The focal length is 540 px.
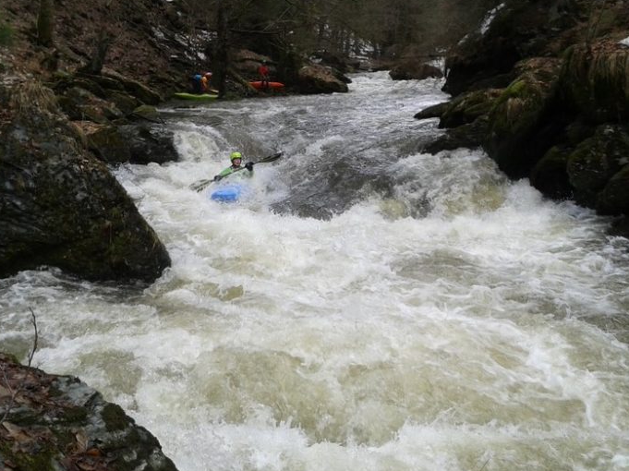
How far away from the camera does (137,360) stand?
411 centimetres

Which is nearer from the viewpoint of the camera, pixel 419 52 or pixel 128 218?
pixel 128 218

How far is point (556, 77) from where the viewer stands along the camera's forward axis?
30.0 feet

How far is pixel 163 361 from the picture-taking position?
13.5 feet

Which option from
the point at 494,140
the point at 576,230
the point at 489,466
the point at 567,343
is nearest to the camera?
the point at 489,466

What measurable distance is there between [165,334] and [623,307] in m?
4.27

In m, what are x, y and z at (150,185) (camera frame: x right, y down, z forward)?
(-2.67, -0.82, 8.81)

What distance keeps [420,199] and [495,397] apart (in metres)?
5.27

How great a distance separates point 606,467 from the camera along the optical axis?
323 centimetres

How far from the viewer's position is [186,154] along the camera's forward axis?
412 inches

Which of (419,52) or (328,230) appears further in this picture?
(419,52)

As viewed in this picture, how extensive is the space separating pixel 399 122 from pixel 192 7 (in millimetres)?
9748

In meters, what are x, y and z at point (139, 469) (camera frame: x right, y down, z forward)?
(-0.78, 1.05, 2.46)

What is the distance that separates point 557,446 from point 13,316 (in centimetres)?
428

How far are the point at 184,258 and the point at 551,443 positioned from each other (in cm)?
426

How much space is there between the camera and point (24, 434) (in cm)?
230

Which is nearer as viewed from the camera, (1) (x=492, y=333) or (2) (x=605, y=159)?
(1) (x=492, y=333)

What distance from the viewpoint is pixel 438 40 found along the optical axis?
24611 mm

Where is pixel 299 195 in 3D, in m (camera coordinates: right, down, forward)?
(-0.25, -0.69, 9.26)

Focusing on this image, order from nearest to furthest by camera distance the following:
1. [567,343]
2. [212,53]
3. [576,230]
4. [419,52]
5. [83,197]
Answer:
[567,343] → [83,197] → [576,230] → [212,53] → [419,52]

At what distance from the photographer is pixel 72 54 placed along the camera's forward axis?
13.7 meters

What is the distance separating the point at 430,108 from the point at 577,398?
1034 cm

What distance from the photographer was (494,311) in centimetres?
511
